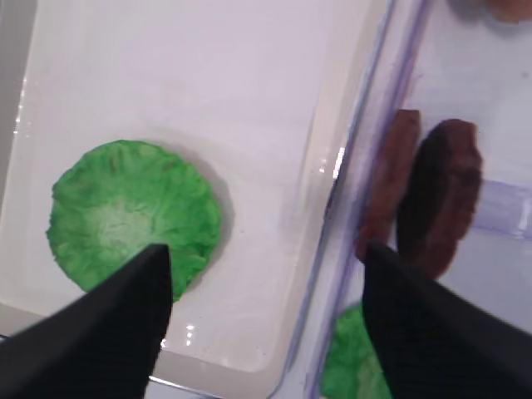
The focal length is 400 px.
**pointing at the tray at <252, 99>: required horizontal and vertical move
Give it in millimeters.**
Left by 10 millimeters; up by 20 millimeters

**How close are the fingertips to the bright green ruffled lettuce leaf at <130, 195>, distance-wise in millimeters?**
Approximately 188 millimeters

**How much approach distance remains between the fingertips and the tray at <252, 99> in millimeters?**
Approximately 185 millimeters

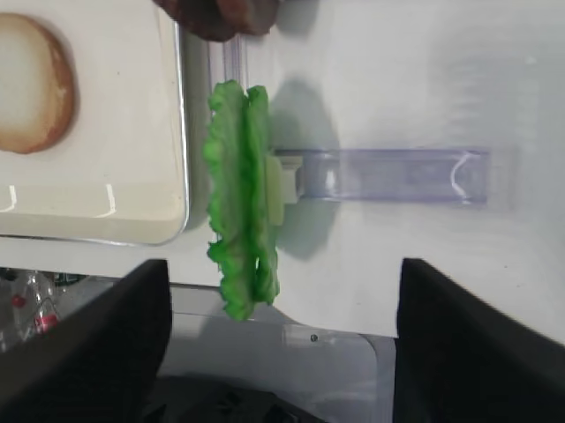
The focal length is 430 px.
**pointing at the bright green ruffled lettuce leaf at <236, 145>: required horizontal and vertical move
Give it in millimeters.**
Left by 20 millimeters; up by 21 millimeters

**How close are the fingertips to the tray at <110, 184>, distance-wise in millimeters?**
Approximately 232 millimeters

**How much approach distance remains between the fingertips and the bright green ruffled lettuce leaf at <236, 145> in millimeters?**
Approximately 77 millimeters

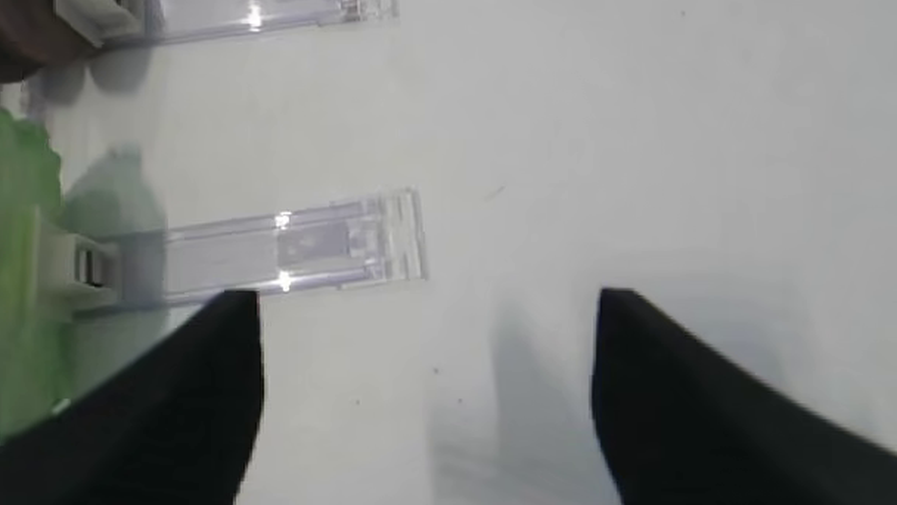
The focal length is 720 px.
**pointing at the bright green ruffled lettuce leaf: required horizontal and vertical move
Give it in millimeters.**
Left by 139 millimeters; down by 72 millimeters

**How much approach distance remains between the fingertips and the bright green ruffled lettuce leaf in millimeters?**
Approximately 102 millimeters

